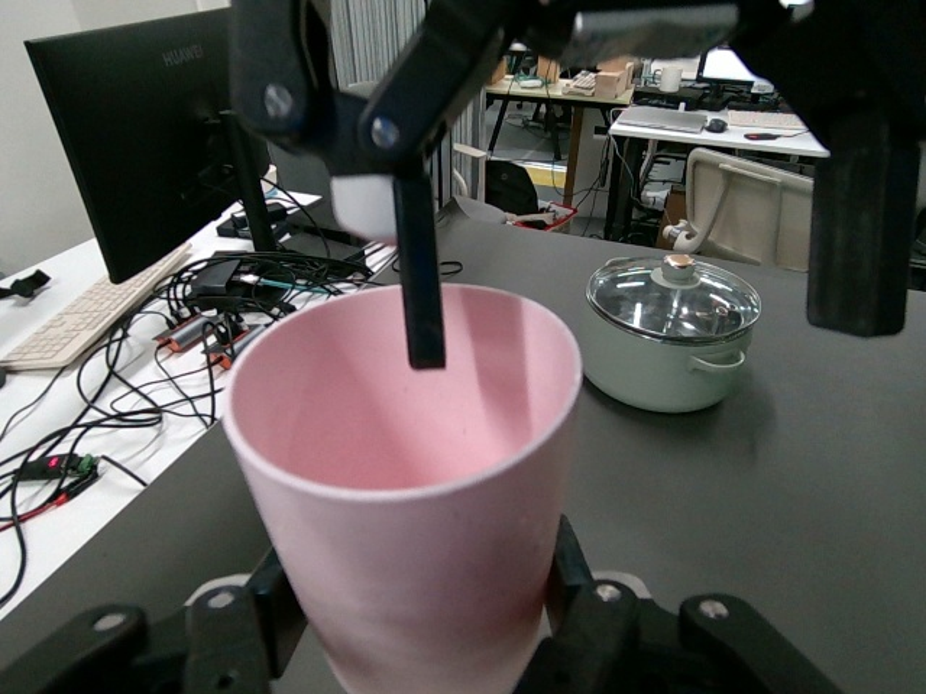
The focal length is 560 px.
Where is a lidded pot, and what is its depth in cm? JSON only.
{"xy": [670, 333], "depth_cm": 72.5}
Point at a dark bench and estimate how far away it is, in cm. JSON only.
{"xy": [809, 493], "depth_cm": 69.3}
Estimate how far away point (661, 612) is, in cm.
11.3
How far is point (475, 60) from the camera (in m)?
0.108
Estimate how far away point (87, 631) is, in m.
0.101
